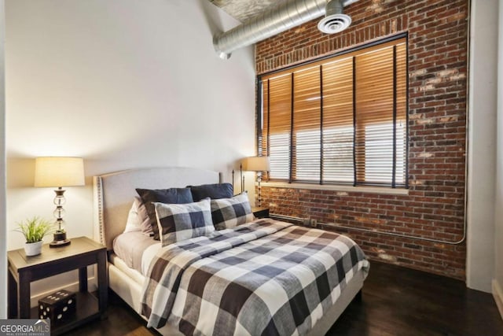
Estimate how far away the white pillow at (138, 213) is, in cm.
246.5
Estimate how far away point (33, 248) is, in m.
1.87
